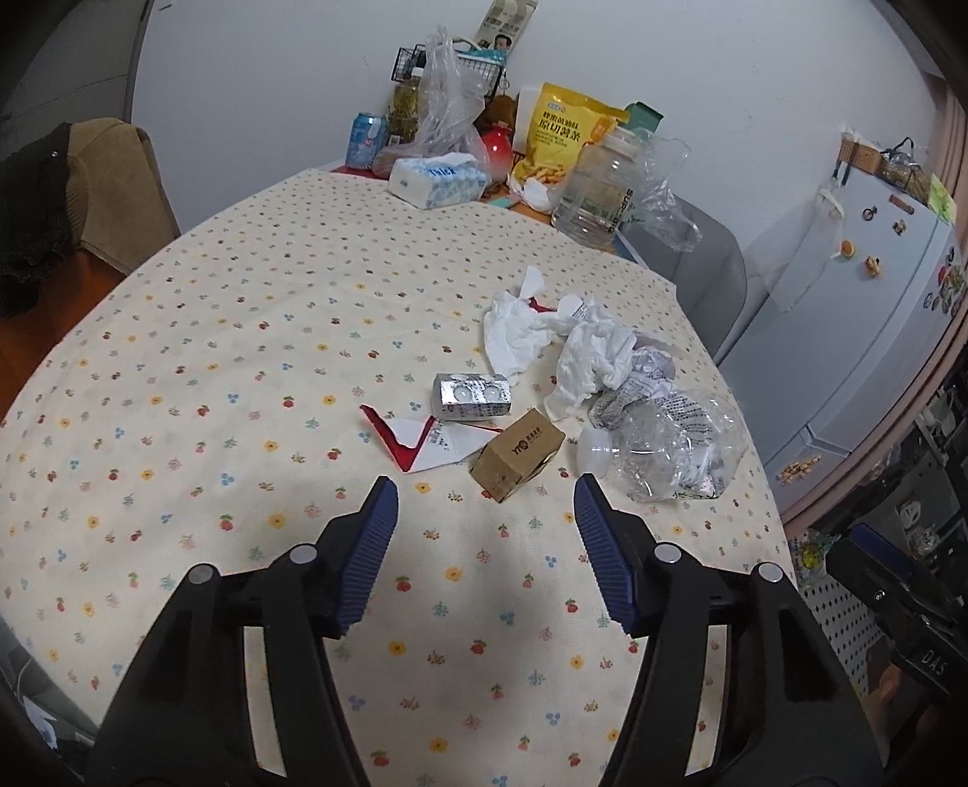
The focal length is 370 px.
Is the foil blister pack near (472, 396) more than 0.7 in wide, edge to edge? Yes
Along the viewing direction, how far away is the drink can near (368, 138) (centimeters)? 54.7 cm
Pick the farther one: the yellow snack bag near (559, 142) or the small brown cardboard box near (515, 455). The yellow snack bag
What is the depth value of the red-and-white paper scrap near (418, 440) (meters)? 0.213 m
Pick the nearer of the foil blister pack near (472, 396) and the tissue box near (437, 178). The foil blister pack
